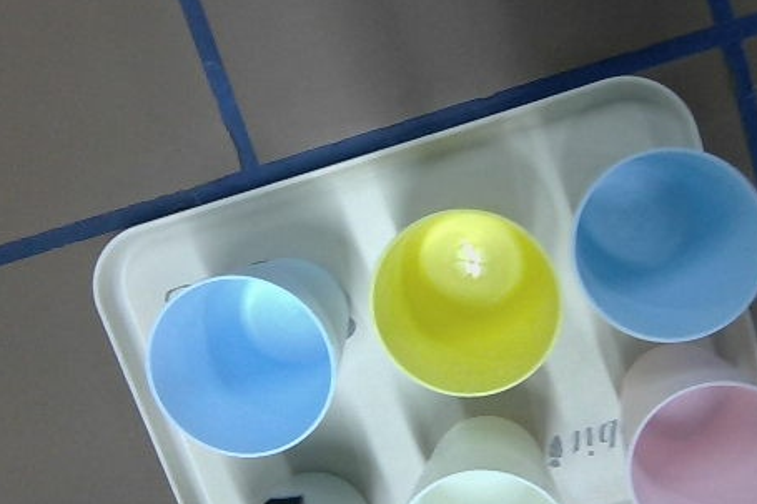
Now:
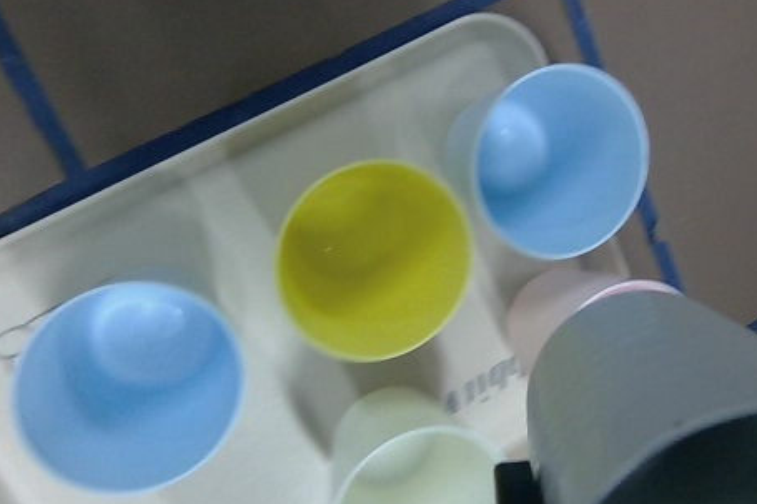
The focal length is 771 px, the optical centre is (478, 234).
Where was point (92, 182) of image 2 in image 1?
[261, 176]
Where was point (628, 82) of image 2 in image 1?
out of view
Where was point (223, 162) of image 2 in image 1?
[370, 179]
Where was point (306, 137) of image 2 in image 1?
[448, 168]
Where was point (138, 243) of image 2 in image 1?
[289, 236]
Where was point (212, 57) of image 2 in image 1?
[379, 84]
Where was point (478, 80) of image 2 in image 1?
[623, 140]
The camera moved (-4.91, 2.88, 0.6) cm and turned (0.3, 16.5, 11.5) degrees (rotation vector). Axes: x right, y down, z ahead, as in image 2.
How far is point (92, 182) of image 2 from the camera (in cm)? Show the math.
Same point in image 1: (261, 176)
Lens distortion: small
Without the rotation = (261, 176) rotated by (-0.3, -16.5, -11.5) degrees = (-15, 247)
Parallax in x = -15 - 92 = -107 px
Pixels from centre = -15 - 478 = -493 px
Depth = (focal length * move right - pixels from centre * move ahead) / parallax = (771 * (-4.91) - (-493) * 0.6) / (-107) = (-3785.61 - (-295.8)) / (-107) = -3489.81 / (-107) = 32.6 cm
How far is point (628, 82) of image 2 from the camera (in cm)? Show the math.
Same point in image 1: out of view, so can't triangulate
Depth ~ 40.7 cm
